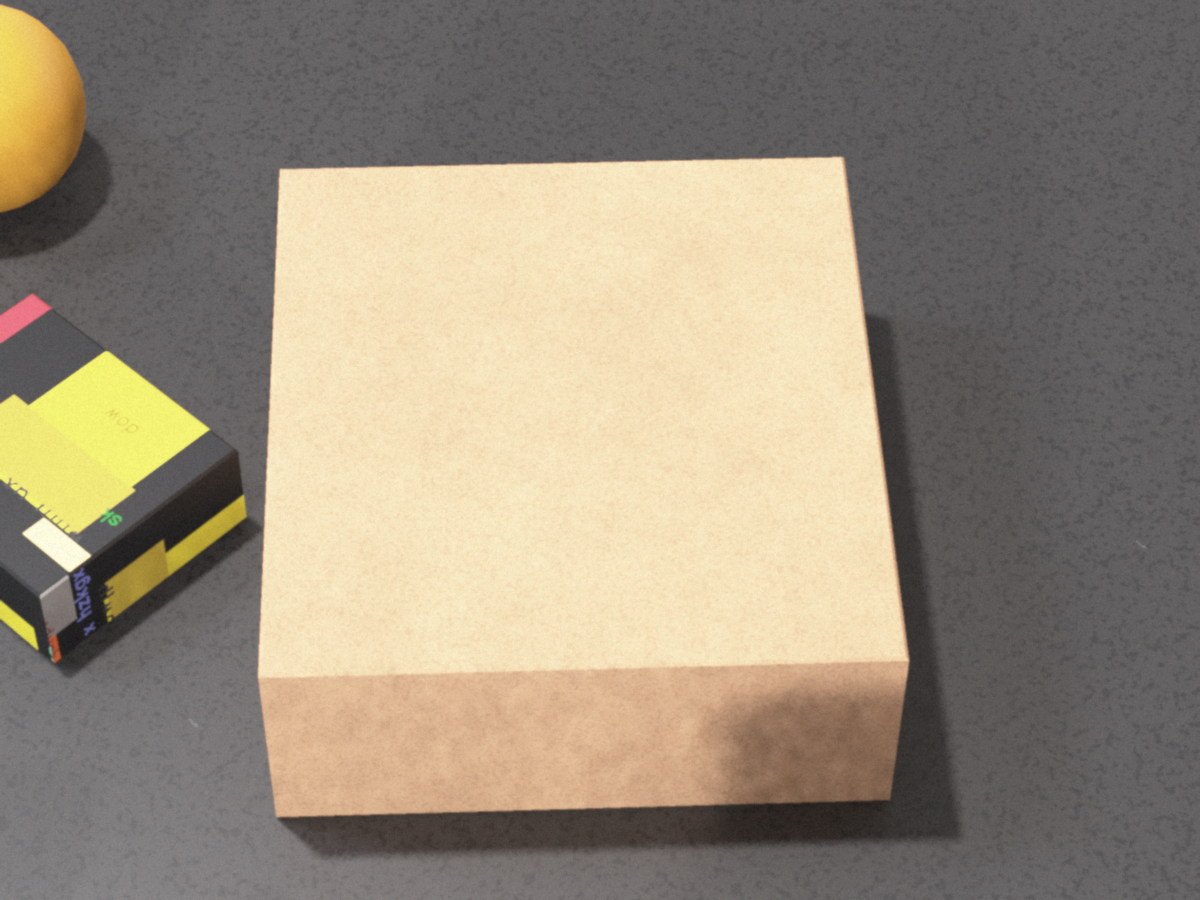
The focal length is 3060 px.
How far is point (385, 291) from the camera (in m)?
0.804
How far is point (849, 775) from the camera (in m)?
0.762
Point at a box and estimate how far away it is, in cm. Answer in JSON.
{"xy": [575, 492], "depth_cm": 75.9}
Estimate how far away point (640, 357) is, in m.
0.789
